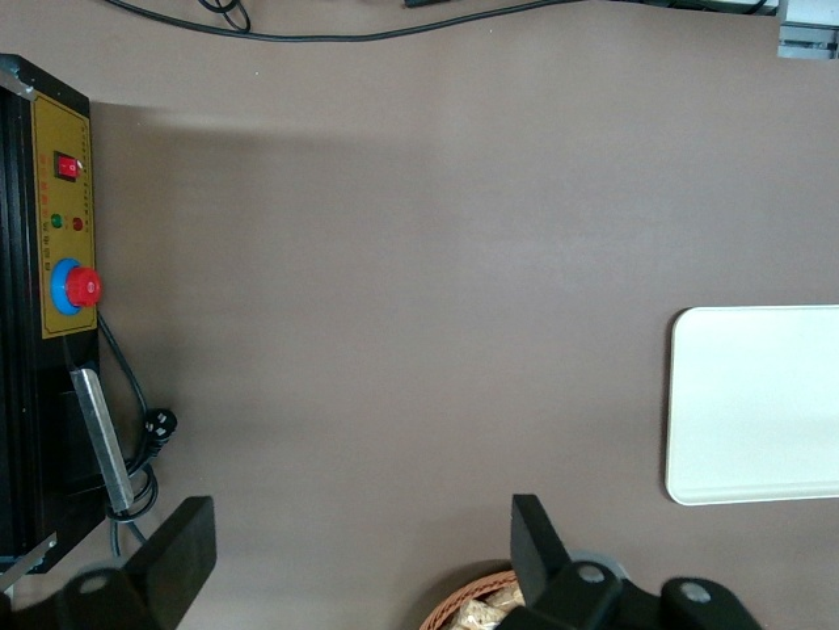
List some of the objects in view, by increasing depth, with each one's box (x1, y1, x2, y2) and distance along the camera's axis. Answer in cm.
- black control box: [0, 55, 106, 572], 46.8 cm
- brown wicker basket: [420, 571, 517, 630], 60.7 cm
- wrapped snack: [486, 584, 524, 613], 60.9 cm
- white rectangular tray: [666, 306, 839, 505], 65.9 cm

